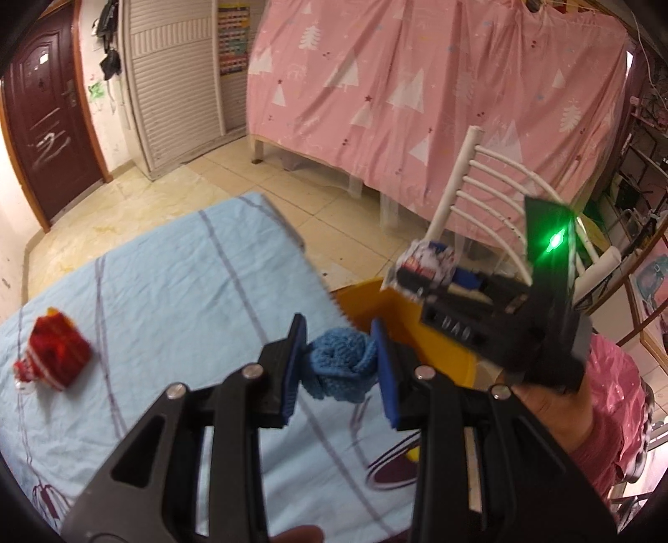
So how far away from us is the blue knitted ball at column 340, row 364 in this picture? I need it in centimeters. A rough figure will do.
The blue knitted ball at column 340, row 364 lies at roughly 10 centimeters from the camera.
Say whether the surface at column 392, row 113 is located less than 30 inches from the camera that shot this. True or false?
False
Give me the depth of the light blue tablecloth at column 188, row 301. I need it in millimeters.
In camera coordinates, the light blue tablecloth at column 188, row 301 has a depth of 216 millimeters.
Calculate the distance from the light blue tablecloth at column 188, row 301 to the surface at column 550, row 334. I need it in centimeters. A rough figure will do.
Measured in 3D, the distance from the light blue tablecloth at column 188, row 301 to the surface at column 550, row 334 is 29 centimeters.
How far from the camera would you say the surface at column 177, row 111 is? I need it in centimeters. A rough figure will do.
Relative to the camera, the surface at column 177, row 111 sits at a depth of 145 centimeters.
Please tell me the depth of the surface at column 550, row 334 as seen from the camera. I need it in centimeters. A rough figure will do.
The depth of the surface at column 550, row 334 is 10 centimeters.
